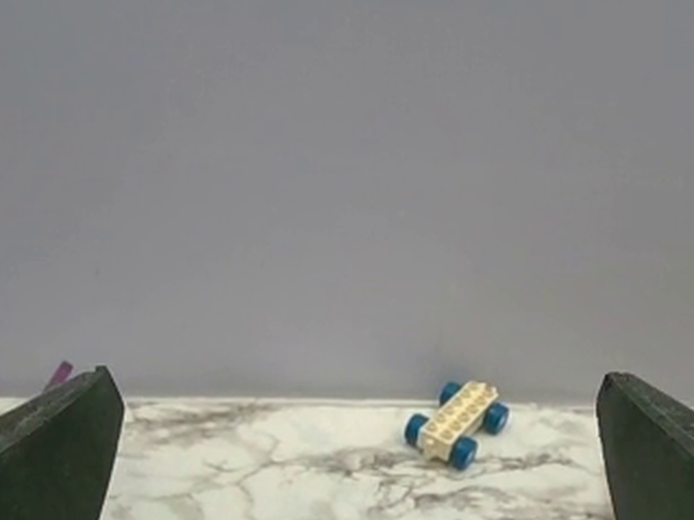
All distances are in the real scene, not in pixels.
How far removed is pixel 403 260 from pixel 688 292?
0.921ft

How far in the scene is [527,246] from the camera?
753 millimetres

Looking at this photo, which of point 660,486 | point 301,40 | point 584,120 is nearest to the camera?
point 660,486

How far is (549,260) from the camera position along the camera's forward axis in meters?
0.762

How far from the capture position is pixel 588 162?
2.357ft

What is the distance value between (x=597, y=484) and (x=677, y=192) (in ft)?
0.876

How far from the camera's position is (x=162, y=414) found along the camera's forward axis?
0.762 metres

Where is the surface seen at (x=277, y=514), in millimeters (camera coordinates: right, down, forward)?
(-54, 201, 668)

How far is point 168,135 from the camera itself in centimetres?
67.6

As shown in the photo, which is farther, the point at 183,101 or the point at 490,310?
the point at 490,310

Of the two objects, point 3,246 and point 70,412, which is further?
point 3,246

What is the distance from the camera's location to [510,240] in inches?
29.47

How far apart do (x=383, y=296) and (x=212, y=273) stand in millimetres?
153

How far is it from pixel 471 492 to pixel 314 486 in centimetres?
13.2

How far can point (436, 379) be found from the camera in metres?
0.814

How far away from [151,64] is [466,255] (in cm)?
30.7

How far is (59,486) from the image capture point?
0.412 ft

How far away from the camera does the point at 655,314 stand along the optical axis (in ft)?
2.630

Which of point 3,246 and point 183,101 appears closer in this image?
point 183,101

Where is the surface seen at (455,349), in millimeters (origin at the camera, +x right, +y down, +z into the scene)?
(103, 85, 800)

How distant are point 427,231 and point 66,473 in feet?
2.040

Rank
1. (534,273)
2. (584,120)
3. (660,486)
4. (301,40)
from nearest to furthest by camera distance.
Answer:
1. (660,486)
2. (301,40)
3. (584,120)
4. (534,273)

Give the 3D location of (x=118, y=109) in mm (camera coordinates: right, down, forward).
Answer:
(-173, -114, 664)
